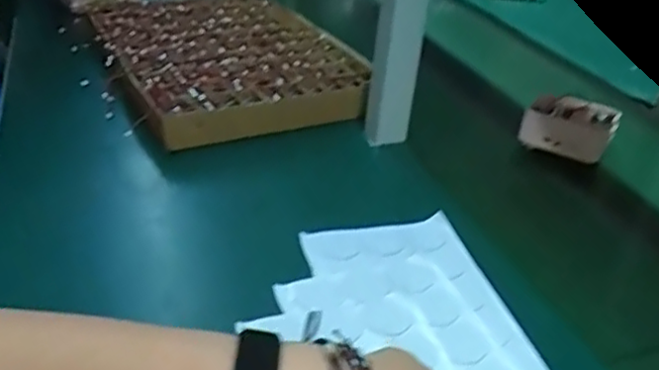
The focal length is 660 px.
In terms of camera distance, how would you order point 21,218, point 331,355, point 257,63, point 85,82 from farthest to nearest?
point 257,63 → point 85,82 → point 21,218 → point 331,355

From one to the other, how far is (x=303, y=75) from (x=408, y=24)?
0.17 metres

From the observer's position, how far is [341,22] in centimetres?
168.7

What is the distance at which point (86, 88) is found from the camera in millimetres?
731

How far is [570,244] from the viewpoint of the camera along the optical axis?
0.88m

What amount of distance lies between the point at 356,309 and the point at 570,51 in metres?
1.03

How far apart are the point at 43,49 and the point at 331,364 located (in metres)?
0.71

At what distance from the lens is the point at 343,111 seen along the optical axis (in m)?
0.76

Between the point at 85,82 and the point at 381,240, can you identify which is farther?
the point at 85,82

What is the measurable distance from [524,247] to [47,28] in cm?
69.3

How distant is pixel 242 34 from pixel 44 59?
9.95 inches

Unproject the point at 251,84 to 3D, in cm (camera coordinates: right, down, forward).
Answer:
(-8.9, -11.5, 75.9)

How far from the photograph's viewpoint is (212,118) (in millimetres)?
691

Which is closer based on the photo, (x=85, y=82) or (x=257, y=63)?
(x=85, y=82)

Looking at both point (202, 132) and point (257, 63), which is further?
point (257, 63)

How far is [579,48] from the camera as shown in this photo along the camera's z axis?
1.34 meters

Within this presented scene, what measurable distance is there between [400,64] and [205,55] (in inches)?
9.91

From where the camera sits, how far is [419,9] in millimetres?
668

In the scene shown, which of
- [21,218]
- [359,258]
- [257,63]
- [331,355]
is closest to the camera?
[331,355]

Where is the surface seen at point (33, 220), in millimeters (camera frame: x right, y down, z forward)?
(-294, 35, 658)

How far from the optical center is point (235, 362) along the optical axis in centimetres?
30.2

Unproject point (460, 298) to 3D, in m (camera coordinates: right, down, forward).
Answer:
(0.106, 0.091, 0.535)

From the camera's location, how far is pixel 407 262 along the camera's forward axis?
0.57m
